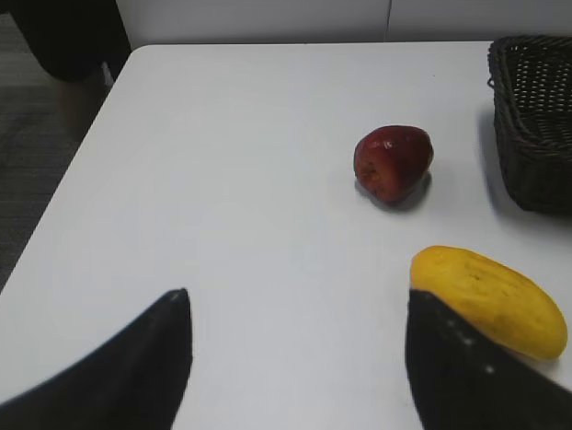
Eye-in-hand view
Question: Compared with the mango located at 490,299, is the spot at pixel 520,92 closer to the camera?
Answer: No

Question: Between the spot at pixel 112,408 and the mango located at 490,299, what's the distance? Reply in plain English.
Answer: Best guess: 32.0 centimetres.

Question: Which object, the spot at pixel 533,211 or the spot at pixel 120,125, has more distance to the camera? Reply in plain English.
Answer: The spot at pixel 120,125, by depth.

